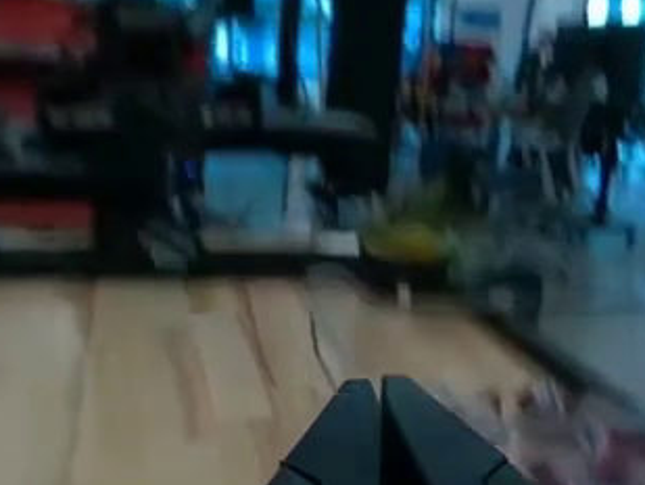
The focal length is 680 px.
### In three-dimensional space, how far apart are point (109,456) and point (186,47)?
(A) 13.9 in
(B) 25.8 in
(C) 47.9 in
(A)

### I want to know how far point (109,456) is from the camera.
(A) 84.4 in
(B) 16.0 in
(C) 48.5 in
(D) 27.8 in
(B)

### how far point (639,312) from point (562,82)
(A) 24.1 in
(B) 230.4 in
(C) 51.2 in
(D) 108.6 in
(C)

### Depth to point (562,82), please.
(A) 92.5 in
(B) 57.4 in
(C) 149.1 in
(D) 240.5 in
(C)

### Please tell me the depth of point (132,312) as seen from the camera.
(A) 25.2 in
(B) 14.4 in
(A)

